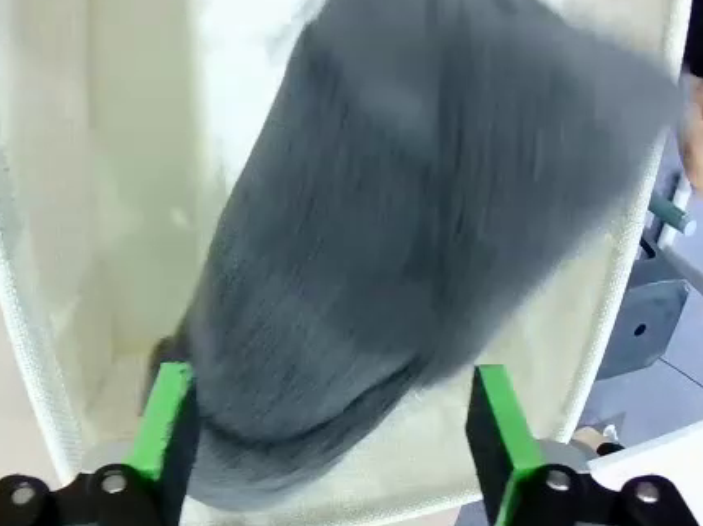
[INFO] farther of the spot at pixel (97, 503) and the spot at pixel (540, 419): the spot at pixel (540, 419)
[INFO] the spot at pixel (676, 216)-the spot at pixel (18, 458) closer to camera: the spot at pixel (18, 458)
[INFO] nearer to lens (the spot at pixel (337, 402) / the spot at pixel (532, 495)): the spot at pixel (532, 495)
